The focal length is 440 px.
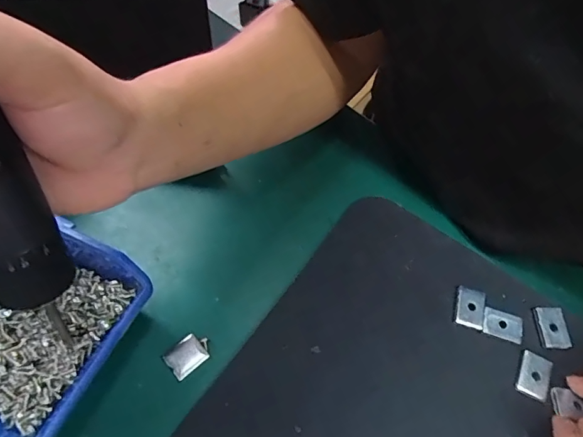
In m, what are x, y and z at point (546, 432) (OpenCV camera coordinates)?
(0.167, 0.139, 0.282)

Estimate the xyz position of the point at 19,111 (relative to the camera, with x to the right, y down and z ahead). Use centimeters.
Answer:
(-9.4, -3.7, 15.7)

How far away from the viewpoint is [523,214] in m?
0.29

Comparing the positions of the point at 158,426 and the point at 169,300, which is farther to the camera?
the point at 169,300

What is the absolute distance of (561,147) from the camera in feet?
0.75

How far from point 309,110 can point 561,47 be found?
0.16 m

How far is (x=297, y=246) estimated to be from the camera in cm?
33.7

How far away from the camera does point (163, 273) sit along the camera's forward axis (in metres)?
0.33

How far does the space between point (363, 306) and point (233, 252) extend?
0.10 m

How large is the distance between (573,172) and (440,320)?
136 mm

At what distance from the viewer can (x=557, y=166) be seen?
23.9cm

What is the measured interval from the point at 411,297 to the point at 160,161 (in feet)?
0.67

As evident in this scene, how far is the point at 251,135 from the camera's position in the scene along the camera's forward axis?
0.27 metres

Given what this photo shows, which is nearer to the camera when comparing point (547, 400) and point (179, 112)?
point (179, 112)

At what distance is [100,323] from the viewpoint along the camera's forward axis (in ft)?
0.89

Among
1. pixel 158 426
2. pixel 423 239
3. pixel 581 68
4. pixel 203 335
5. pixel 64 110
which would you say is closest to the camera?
pixel 64 110

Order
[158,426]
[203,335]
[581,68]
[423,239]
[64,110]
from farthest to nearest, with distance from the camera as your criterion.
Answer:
1. [423,239]
2. [203,335]
3. [158,426]
4. [581,68]
5. [64,110]

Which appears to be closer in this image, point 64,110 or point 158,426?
point 64,110

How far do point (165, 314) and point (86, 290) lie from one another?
0.05 m

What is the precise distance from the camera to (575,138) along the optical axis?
0.716 ft

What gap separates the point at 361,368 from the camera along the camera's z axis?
11.66 inches

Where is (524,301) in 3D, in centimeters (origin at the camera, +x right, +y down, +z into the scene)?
(17.5, 6.3, 32.4)

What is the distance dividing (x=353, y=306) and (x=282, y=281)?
0.180ft
